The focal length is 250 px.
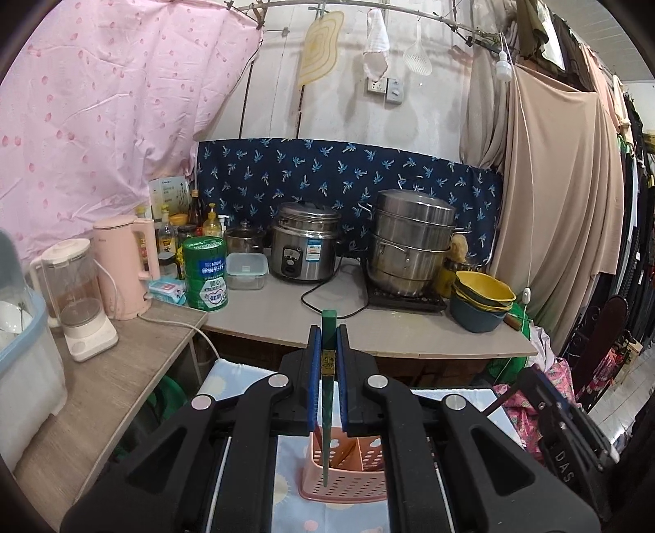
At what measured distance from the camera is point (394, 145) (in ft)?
3.45

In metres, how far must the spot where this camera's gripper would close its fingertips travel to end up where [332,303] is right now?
0.66

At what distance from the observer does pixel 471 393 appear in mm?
482

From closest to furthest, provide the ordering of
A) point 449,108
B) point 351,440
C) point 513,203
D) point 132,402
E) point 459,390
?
1. point 351,440
2. point 132,402
3. point 459,390
4. point 513,203
5. point 449,108

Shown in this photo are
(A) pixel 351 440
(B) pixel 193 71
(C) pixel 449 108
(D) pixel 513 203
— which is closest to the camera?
(A) pixel 351 440

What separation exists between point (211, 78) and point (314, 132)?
0.55 metres

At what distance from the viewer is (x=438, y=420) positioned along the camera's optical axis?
0.06 m

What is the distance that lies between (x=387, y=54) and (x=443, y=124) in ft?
1.58

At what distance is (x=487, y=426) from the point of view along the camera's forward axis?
51mm

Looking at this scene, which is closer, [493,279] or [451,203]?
[493,279]

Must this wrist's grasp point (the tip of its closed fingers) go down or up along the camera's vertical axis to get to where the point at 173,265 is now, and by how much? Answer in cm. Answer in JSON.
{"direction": "up", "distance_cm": 3.5}

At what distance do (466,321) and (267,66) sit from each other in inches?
54.23

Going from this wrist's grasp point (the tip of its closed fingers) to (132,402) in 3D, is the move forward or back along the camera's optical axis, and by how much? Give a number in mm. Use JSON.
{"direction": "forward", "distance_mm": 155}

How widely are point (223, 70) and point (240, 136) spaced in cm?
35.4

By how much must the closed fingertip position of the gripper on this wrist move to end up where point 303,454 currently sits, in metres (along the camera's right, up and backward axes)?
(-0.040, -0.271, -0.194)

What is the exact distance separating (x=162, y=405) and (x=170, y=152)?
91.5 cm

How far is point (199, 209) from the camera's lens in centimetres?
93.8

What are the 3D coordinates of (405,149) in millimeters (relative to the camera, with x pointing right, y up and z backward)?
(362, 548, -1055)

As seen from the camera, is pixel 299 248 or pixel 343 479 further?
pixel 299 248

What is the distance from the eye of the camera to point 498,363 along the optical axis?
2.519 ft

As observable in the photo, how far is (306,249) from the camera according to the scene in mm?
819

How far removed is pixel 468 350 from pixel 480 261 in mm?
518

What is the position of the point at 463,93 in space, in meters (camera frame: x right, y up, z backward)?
(0.692, 0.884, -0.929)

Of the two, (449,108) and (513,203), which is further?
(449,108)

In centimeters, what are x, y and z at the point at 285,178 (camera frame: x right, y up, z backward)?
(-18.2, 37.0, -102.1)

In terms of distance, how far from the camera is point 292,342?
0.59 meters

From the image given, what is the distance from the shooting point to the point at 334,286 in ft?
2.95
